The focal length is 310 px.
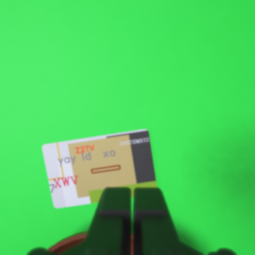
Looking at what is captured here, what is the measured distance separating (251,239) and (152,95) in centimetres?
14.5

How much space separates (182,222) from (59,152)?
11.6cm

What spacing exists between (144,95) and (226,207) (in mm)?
113

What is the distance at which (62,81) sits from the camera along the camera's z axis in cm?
24.2

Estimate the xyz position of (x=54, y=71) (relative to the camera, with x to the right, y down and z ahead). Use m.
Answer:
(-0.057, -0.043, 0.241)

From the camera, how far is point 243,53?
0.769ft

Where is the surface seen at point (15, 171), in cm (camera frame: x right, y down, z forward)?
(-9.0, 3.5, 25.3)

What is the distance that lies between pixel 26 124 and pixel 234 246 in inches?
7.79

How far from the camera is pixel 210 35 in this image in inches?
9.18

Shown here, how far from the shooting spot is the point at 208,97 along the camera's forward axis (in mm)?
240

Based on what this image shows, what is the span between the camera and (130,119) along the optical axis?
0.801 feet

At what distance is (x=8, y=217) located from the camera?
25.9cm

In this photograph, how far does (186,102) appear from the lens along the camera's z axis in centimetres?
24.1

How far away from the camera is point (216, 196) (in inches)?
9.89

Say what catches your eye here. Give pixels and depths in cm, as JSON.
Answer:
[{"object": "card", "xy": [98, 166], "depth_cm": 25.0}]
